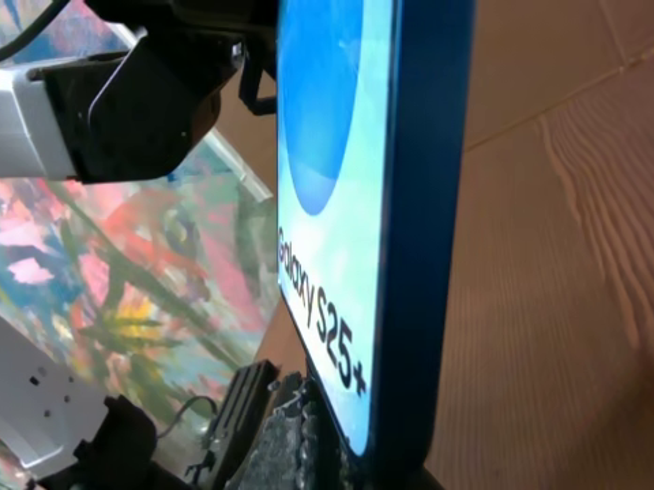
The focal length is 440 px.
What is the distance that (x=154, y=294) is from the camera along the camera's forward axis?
116.0 centimetres

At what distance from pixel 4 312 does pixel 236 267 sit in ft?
3.130

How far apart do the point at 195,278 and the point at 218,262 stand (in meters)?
0.099

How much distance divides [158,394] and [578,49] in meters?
1.459

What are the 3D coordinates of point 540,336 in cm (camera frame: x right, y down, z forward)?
(17.6, 7.6, 36.9)

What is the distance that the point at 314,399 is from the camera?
0.080 metres

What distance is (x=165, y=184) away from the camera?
3.070 ft

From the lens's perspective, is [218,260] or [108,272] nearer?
[218,260]

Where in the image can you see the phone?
(345,204)

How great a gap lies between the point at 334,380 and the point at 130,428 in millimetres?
386

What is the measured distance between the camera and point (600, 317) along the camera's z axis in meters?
0.349

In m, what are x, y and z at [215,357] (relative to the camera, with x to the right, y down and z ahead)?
(-0.316, 0.318, 1.245)

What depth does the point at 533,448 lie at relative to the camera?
1.000 feet

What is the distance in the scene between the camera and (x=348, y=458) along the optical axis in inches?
2.44

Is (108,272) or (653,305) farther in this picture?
(108,272)

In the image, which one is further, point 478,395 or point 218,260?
point 218,260

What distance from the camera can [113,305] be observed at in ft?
4.062

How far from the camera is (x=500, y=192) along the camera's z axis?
56.6 centimetres
